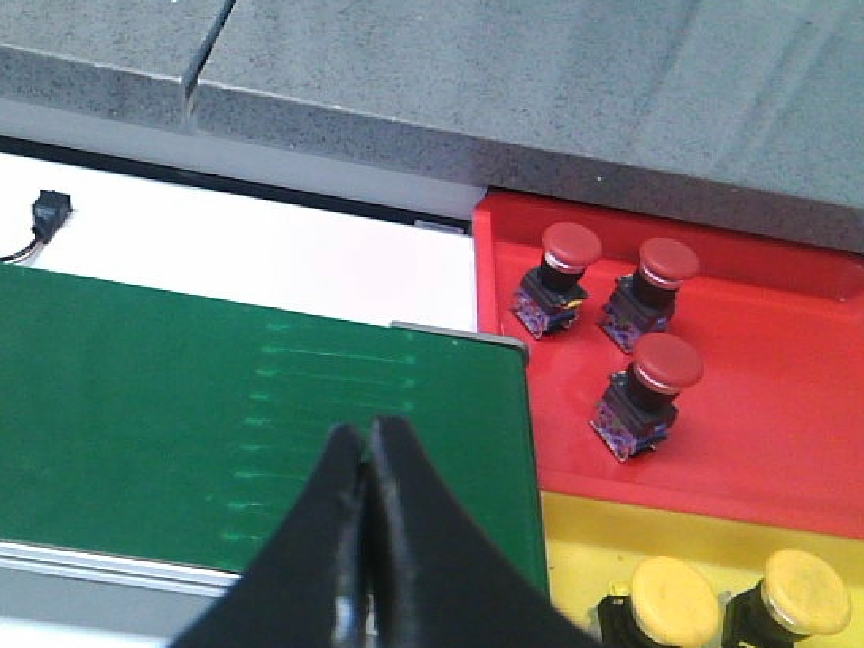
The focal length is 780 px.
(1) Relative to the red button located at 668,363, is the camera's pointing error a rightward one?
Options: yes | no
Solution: no
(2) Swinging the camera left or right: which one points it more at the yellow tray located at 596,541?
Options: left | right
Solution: right
